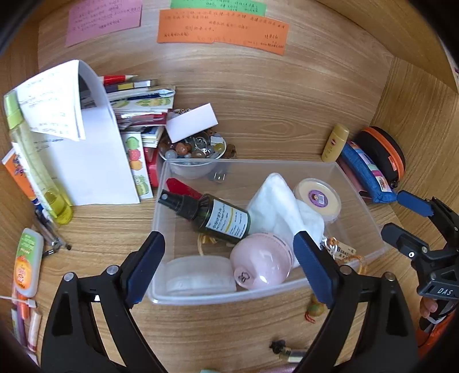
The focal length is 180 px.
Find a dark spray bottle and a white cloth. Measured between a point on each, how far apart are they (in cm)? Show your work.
Dark spray bottle: at (212, 217), depth ≈ 16.0 cm
White cloth: at (274, 210), depth ≈ 16.9 cm
Difference across the image ≈ 6.0 cm
Depth difference = 16.9 - 16.0 = 0.9 cm
Straight-line distance = √(difference across the image² + depth difference²) = √(6.0² + 0.9²) = 6.1 cm
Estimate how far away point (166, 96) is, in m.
0.198
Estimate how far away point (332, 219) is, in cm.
18.2
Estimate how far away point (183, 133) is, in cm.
23.7
